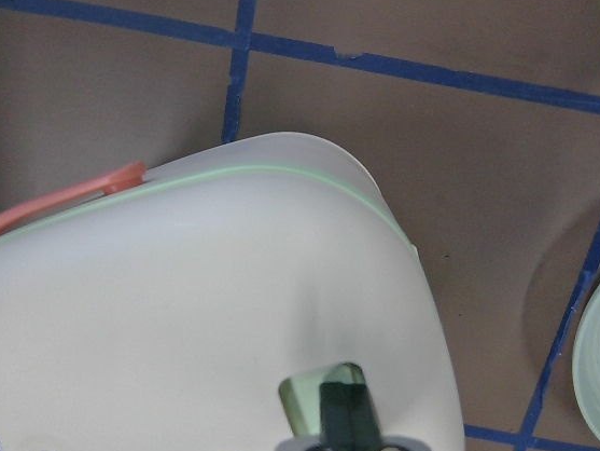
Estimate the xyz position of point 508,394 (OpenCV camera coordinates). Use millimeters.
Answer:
(149, 120, 351)

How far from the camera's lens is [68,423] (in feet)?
0.514

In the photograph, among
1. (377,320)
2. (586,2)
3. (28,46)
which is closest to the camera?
(377,320)

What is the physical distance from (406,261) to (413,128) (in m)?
0.165

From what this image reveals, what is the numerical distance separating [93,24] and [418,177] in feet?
0.706

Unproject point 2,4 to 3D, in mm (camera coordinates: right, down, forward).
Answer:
(-176, -130, 297)

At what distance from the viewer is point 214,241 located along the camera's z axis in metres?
0.145

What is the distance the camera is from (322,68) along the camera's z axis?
29.5 centimetres

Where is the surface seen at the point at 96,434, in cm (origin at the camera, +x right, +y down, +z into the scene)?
(-6.4, 6.6, 15.7)

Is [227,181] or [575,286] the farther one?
[575,286]

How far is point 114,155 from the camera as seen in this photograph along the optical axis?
32.0 centimetres

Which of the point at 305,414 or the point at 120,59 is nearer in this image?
the point at 305,414

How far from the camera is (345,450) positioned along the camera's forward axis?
0.381 feet

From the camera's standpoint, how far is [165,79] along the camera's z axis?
30.3 cm

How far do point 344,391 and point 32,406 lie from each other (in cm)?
9.7

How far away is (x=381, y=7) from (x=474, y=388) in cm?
26.2

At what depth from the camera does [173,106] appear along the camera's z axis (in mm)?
307

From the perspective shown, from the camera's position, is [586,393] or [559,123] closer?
[559,123]

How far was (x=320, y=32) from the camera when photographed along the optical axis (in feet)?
0.948

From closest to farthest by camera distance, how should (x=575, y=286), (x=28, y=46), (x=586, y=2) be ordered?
(x=586, y=2) → (x=28, y=46) → (x=575, y=286)

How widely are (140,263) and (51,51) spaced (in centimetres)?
22.0

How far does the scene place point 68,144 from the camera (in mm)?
320
